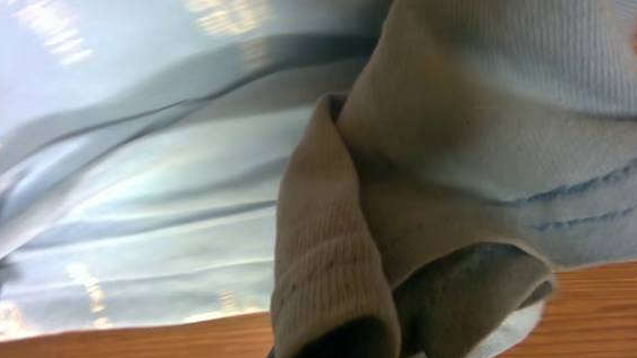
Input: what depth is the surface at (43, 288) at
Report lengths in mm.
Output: 219 mm.
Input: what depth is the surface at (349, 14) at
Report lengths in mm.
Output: 124 mm.
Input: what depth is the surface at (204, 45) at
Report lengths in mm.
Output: 134 mm.
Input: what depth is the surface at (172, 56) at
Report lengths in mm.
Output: 137 mm.
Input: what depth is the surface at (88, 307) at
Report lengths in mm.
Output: 226 mm.
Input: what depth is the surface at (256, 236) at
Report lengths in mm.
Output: 183 mm.
